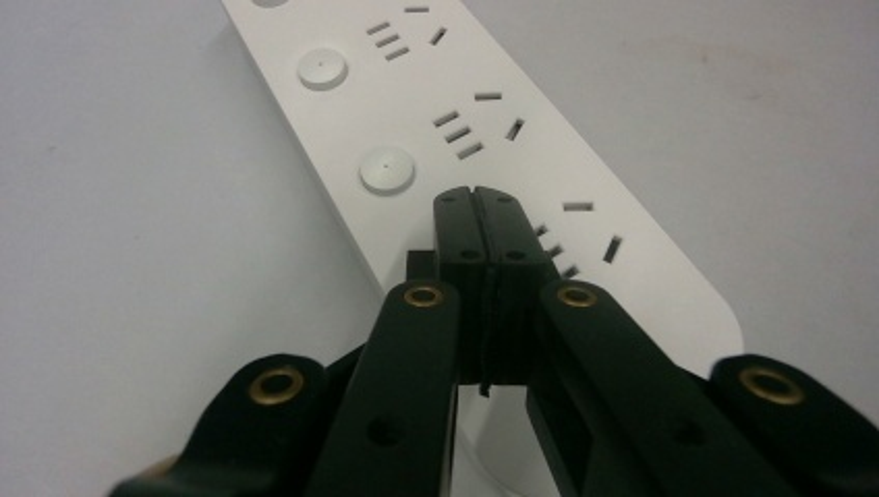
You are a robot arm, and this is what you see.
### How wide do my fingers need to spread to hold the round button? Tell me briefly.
1.4 centimeters wide.

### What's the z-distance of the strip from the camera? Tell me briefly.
About 12.7 centimeters.

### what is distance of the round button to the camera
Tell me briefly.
Depth: 11.9 centimeters.

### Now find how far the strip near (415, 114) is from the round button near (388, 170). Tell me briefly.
Roughly 2.0 centimeters.

